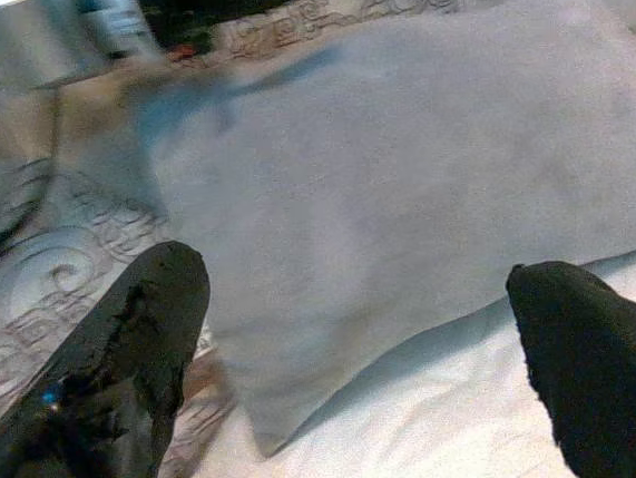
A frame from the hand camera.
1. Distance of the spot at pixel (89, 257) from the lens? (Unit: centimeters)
Somewhere near 30.5 cm.
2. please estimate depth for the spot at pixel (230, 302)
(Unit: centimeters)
I'd estimate 27.1 cm.
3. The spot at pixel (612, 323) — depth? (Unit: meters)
Depth: 0.070 m.
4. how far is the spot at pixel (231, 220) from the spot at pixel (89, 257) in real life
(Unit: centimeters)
The distance is about 10.9 cm.
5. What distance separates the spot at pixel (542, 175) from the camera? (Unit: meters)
The depth is 0.291 m.
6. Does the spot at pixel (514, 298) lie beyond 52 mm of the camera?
yes
